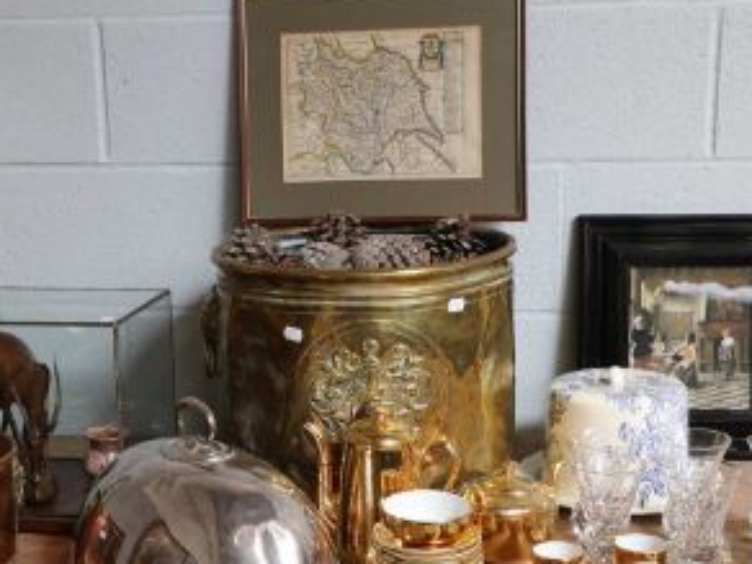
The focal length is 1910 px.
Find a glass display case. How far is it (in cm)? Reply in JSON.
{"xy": [32, 374], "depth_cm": 274.9}
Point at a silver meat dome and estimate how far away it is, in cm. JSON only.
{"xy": [207, 557], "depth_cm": 236.4}
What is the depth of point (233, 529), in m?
2.378
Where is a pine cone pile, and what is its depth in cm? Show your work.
Location: (356, 245)
Edge pixels: (222, 251), (485, 245)
Size in the image = √((485 - 222)² + (251 - 245)²) = 263 px
Real size ≈ 37.9 cm
Distance from the camera = focal length × real size / size in the image = 1910 × 37.9 / 263 = 275.2 cm
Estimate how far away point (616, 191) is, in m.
2.955
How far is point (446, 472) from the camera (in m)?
2.641
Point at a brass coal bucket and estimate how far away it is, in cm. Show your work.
Location: (359, 343)
Edge pixels: (207, 354), (513, 346)
Size in the image = √((513 - 207)² + (354 - 346)²) = 306 px
Real size ≈ 42.3 cm
Distance from the camera = focal length × real size / size in the image = 1910 × 42.3 / 306 = 264.0 cm
